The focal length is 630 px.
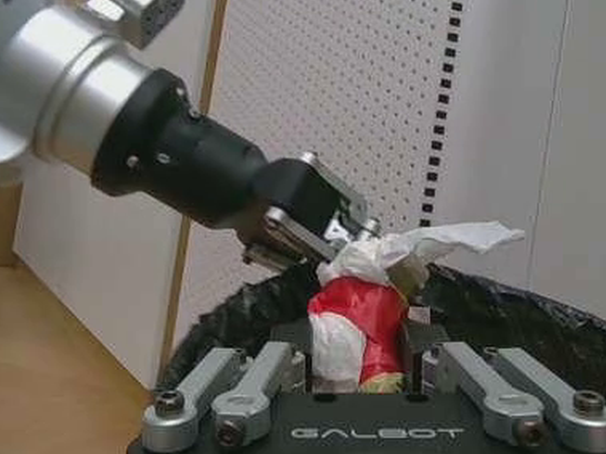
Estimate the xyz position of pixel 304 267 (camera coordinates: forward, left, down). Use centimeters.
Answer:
(29.7, -0.1, 1.9)

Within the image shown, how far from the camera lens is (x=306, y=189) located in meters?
0.280

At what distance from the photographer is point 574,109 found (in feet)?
2.018

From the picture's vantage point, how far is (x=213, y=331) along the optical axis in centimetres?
26.2

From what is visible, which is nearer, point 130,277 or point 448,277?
point 448,277

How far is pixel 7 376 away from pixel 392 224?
0.943m

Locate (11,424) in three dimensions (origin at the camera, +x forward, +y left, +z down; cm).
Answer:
(100.4, 45.4, 30.8)

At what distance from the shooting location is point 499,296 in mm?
320

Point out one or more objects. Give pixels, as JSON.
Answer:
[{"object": "crumpled red-and-white wrapper", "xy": [371, 296]}]

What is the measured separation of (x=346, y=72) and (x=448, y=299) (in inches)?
16.25

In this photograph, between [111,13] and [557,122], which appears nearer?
[111,13]

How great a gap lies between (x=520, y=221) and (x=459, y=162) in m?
0.092

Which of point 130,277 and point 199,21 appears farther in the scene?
point 130,277

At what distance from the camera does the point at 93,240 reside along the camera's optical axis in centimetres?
140.5

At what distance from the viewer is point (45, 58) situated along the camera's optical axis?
0.908 ft

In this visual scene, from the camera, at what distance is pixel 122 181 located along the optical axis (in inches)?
11.82

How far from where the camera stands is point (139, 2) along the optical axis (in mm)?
308

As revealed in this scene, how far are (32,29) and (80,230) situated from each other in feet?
4.288
